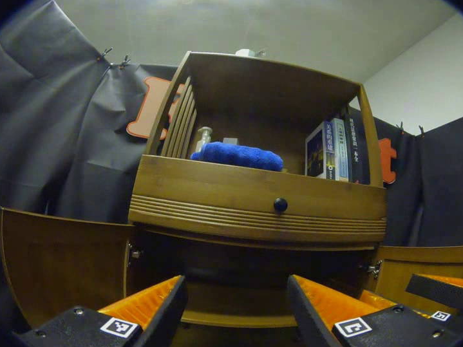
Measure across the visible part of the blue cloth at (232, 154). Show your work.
Real size ≈ 17.1 cm
Opposite edges: (201, 150), (283, 161)
Apparent size = √((283 - 201)² + (161 - 150)²) = 83 px
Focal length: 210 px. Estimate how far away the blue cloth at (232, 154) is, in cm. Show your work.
Depth = focal length · real size / apparent size = 210 · 17.1 / 83 = 43.3 cm
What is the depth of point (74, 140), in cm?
55.6
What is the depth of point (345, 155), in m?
0.53
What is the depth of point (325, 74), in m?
0.53
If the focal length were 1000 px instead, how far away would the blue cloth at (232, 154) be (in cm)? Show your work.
Depth = focal length · real size / apparent size = 1000 · 17.1 / 83 = 206.0 cm
